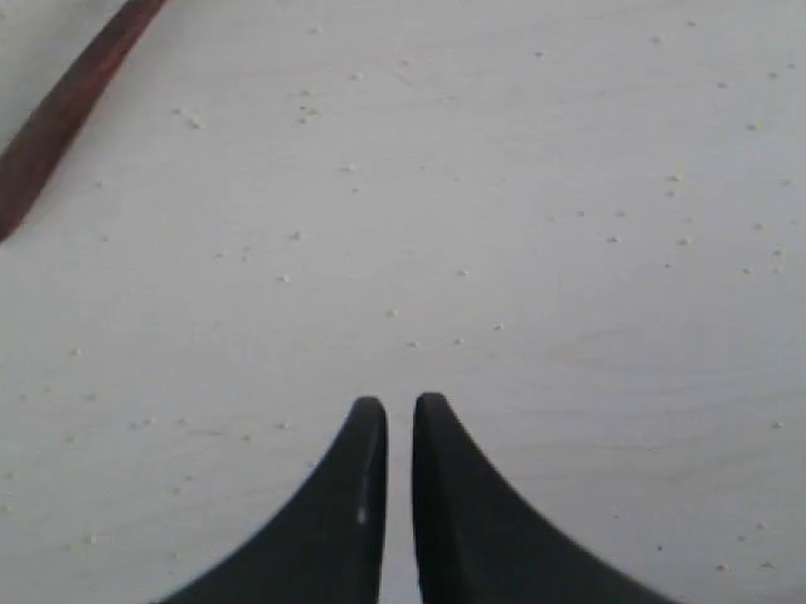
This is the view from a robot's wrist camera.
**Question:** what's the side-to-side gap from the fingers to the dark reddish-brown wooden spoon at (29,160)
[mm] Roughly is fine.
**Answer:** Left by 115 mm.

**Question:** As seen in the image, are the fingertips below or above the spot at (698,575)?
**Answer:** Above.

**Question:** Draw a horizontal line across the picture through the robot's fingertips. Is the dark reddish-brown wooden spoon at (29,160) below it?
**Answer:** No.

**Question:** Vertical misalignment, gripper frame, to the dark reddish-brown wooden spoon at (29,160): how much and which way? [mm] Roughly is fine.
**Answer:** Up by 37 mm.

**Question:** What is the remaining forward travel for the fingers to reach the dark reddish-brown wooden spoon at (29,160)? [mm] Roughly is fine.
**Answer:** 97 mm.

